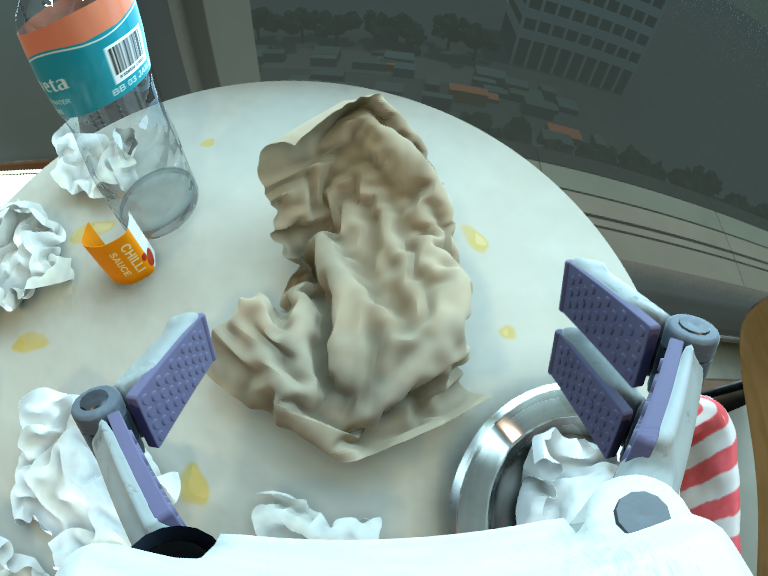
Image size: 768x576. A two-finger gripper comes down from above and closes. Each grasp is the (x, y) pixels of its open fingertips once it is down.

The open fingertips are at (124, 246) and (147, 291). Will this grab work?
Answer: Yes

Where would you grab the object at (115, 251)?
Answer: [[112, 298], [159, 226]]

